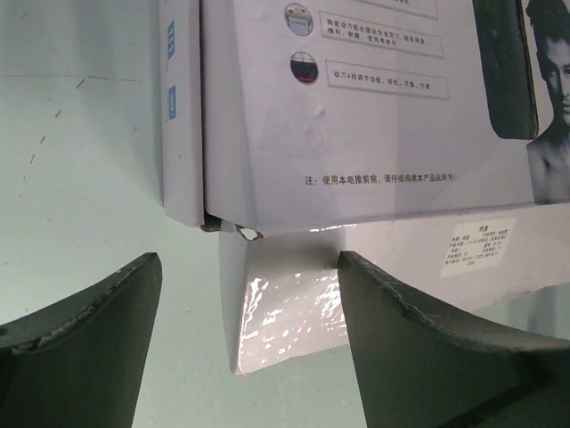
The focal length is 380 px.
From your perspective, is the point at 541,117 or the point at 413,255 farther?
the point at 541,117

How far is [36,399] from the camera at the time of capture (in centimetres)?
6.1

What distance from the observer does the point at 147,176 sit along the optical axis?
8.41 inches

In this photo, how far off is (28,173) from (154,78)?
84 millimetres

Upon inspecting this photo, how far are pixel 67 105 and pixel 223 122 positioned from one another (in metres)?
0.097

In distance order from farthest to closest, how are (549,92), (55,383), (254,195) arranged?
(549,92), (254,195), (55,383)

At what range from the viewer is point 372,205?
0.160m

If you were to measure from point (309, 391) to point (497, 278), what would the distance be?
160 millimetres

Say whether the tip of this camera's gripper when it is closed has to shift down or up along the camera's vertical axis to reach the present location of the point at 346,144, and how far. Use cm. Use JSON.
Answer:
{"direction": "up", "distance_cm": 4.7}

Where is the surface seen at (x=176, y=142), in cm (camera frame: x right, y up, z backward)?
(-5.4, 3.6, -18.7)

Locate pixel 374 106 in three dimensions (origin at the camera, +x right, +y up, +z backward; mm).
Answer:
(38, 46, -168)

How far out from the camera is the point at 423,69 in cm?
18.7

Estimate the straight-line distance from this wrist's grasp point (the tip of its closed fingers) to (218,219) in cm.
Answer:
3.4

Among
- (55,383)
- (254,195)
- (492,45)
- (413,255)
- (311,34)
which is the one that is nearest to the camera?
(55,383)

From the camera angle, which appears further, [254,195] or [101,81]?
[101,81]

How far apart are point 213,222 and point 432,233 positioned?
0.329 feet

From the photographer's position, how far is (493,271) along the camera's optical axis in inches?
8.76

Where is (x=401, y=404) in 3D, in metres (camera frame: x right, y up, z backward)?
(0.027, -0.044, -0.091)

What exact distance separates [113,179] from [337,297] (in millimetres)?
135

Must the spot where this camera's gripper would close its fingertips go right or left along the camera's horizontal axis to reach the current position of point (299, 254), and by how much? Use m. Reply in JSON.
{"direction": "right", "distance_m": 0.020}

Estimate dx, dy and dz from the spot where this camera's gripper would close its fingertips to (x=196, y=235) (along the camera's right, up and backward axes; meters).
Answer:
(-0.040, 0.006, -0.085)

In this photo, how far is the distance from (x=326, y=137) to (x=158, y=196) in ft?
0.372

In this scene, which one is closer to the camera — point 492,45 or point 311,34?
point 311,34

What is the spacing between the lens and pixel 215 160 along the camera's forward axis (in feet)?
0.522

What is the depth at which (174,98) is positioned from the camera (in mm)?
185

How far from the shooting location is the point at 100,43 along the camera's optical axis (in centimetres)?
19.2

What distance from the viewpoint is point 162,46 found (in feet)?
0.663
